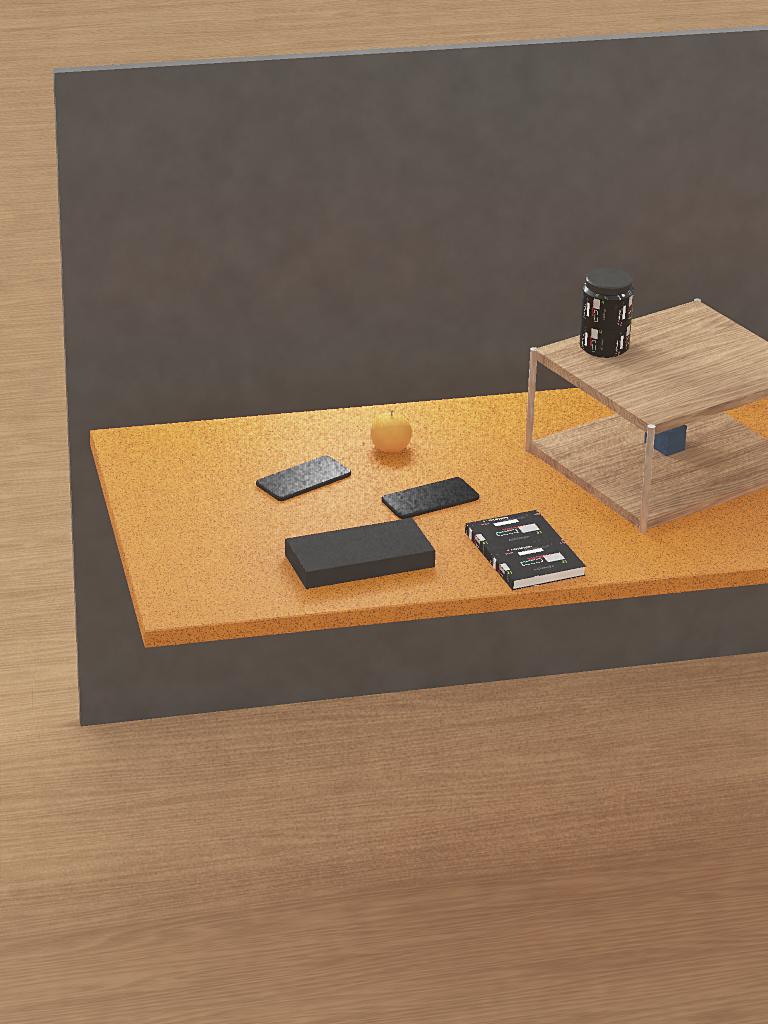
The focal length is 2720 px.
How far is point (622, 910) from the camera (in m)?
4.59
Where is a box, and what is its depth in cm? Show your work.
Location: (359, 553)
Endpoints: (291, 564), (428, 541)
Size in pixels = √((428 - 291)² + (564 - 541)²) = 139 px
True size ≈ 21.1 cm
Depth = focal length · true size / size in pixels = 2720 · 21.1 / 139 = 412.9 cm
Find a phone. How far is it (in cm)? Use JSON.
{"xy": [303, 478], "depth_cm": 430.0}
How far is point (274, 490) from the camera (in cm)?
426.6
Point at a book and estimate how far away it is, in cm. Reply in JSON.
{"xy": [525, 549], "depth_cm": 411.4}
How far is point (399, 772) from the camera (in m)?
4.91
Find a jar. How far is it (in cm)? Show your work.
Location: (606, 312)
Endpoints: (603, 357), (609, 268)
Size in pixels = √((609 - 603)² + (357 - 268)²) = 89 px
True size ≈ 14.0 cm
Depth = focal length · true size / size in pixels = 2720 · 14.0 / 89 = 427.9 cm
